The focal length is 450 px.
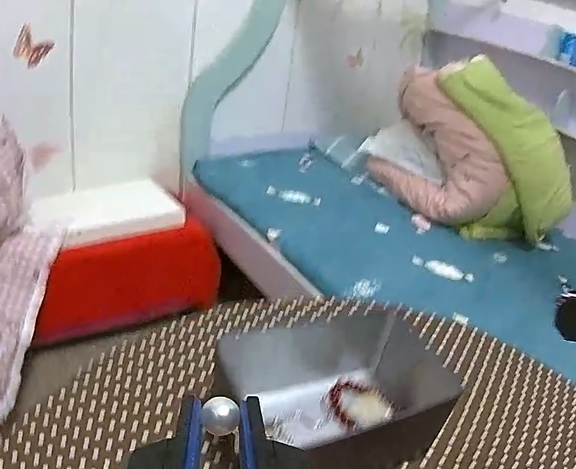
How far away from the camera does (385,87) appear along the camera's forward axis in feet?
6.329

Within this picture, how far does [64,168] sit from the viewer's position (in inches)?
52.10

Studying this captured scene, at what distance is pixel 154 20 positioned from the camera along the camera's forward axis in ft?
4.198

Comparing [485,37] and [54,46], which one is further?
[485,37]

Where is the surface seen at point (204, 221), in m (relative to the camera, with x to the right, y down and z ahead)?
(-0.272, -0.046, 1.474)

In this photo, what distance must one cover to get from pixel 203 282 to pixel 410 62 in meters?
1.386

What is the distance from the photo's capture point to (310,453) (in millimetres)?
218

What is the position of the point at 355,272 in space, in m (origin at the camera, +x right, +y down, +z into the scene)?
(0.160, 0.087, 1.057)

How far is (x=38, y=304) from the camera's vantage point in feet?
3.305

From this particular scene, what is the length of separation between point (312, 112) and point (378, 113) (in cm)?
37.3

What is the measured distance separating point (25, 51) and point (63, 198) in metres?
0.492

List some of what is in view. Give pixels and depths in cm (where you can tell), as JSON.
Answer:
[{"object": "grey box", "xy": [409, 353], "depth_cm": 31.6}, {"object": "pearl earring", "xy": [220, 415], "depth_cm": 11.6}, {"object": "round dotted table", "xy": [549, 455], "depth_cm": 29.9}, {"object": "red bead bracelet", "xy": [355, 393]}]

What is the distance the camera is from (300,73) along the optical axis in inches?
65.61

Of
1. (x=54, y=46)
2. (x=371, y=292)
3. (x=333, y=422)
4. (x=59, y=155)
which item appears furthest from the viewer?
(x=59, y=155)

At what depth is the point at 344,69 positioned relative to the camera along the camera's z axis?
5.795ft

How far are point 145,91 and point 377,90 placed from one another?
3.330 ft

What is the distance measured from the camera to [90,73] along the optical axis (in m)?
1.241

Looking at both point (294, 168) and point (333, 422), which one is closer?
point (333, 422)
